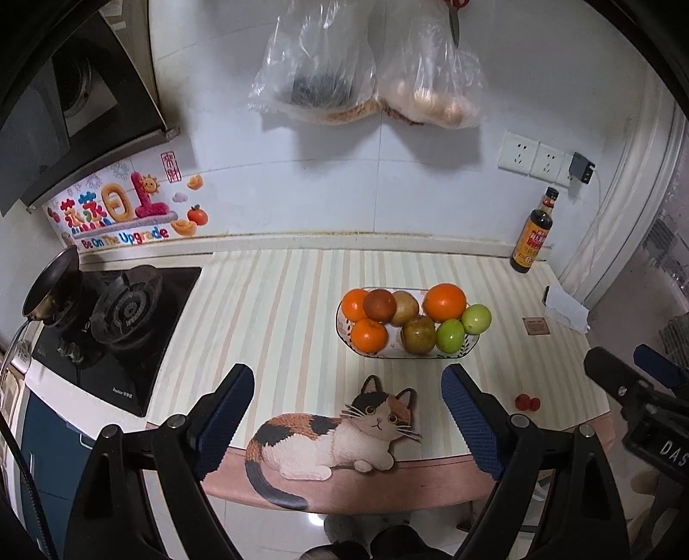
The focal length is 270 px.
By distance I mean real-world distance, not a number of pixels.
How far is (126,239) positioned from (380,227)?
30.68 inches

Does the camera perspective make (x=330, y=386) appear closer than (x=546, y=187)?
Yes

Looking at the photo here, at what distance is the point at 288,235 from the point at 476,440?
605 millimetres

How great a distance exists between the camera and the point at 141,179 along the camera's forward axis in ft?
1.537

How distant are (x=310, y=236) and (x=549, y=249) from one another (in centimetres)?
69.1

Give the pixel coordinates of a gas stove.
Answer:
(112, 319)

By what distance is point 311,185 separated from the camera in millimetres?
522

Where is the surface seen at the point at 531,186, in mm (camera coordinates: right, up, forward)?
(440, 251, 476)

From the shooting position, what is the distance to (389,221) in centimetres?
59.2

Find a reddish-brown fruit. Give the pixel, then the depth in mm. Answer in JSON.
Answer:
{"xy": [379, 305], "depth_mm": 418}

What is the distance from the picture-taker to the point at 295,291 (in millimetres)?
556

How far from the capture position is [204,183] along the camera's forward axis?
505 mm

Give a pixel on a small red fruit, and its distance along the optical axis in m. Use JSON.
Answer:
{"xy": [528, 402], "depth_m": 0.358}

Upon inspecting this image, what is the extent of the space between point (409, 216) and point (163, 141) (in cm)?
54.7

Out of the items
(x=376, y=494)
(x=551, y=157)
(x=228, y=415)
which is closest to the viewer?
(x=228, y=415)

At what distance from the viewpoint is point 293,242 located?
63.0cm

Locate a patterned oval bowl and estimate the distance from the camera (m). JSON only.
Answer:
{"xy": [469, 343], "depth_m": 0.443}

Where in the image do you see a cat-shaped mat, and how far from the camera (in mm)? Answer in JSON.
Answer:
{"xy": [340, 431], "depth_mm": 370}

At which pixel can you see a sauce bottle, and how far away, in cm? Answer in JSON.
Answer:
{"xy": [532, 239], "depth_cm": 51.9}

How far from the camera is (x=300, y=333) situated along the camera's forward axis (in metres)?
0.490

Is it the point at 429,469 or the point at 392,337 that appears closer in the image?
the point at 429,469

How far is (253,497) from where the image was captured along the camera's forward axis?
0.954 ft

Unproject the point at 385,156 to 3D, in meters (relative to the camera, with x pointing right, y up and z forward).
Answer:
(0.077, 0.268, 0.468)
